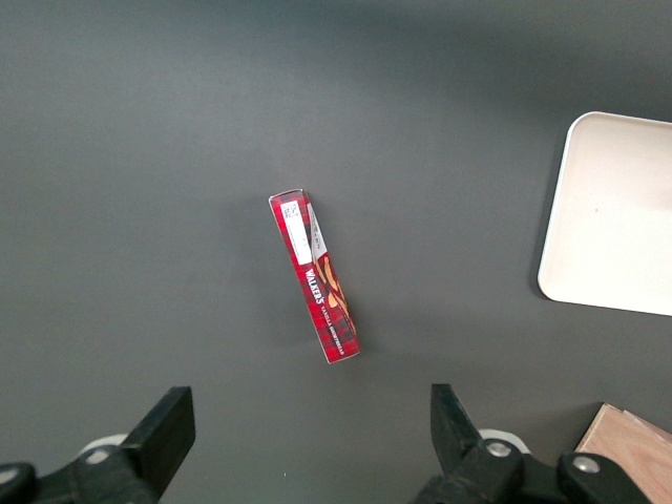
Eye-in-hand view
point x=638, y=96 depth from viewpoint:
0.554 m
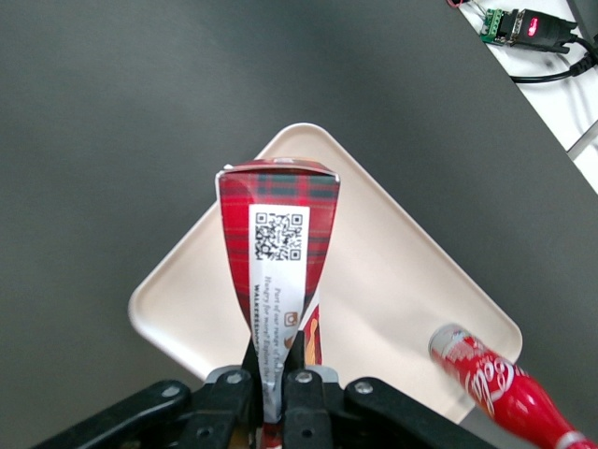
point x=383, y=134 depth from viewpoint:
0.366 m
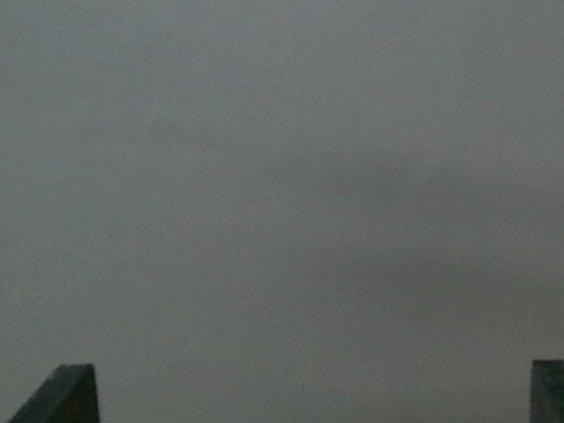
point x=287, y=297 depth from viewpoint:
0.704 m
